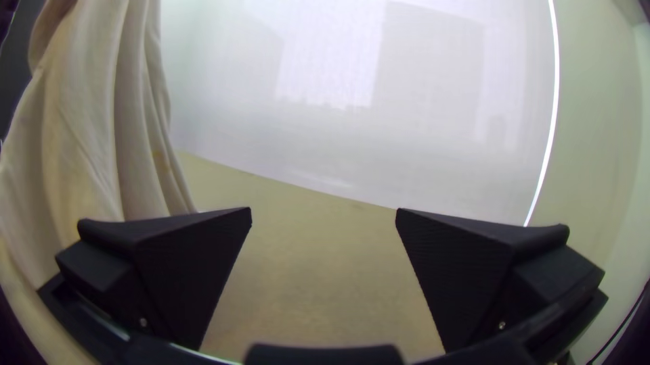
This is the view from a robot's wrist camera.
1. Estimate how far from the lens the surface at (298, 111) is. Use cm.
~67.9 cm
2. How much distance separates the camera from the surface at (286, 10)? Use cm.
~64.6 cm
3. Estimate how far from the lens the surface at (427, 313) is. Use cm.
~21.5 cm
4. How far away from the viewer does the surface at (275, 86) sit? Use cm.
~68.8 cm
